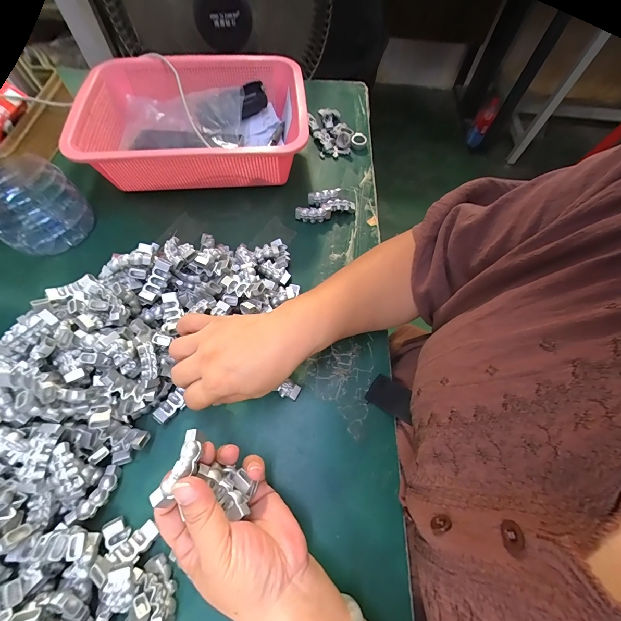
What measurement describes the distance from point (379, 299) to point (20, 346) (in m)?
0.325

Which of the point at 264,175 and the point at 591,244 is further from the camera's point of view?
the point at 264,175

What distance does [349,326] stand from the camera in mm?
293

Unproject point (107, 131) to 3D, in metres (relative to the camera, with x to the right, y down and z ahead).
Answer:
(-0.284, -0.250, 0.415)

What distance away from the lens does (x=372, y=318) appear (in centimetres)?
30.7

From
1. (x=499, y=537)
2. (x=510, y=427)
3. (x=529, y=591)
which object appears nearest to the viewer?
(x=529, y=591)

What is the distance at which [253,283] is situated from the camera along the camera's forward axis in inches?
12.94

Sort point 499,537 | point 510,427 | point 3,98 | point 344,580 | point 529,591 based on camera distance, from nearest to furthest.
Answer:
point 529,591 < point 499,537 < point 510,427 < point 344,580 < point 3,98

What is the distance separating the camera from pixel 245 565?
0.179 meters

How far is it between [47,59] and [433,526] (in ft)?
7.198

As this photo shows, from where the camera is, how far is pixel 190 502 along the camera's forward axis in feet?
0.602

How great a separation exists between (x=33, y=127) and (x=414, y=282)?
0.575 metres

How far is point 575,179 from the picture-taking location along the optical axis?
0.199 m

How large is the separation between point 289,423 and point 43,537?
0.207 meters

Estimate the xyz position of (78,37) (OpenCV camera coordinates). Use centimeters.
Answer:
(-33.9, -39.9, 43.5)

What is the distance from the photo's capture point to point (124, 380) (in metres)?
0.276

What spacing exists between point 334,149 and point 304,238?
0.607 feet

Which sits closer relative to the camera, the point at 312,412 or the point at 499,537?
the point at 499,537

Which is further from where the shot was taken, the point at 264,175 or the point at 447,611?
the point at 264,175

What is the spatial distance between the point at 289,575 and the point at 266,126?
1.756ft

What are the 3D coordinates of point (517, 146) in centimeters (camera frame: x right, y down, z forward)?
(113.1, -89.7, 162.9)

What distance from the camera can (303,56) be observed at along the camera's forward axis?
2.099ft

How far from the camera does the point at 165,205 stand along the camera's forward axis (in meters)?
0.427
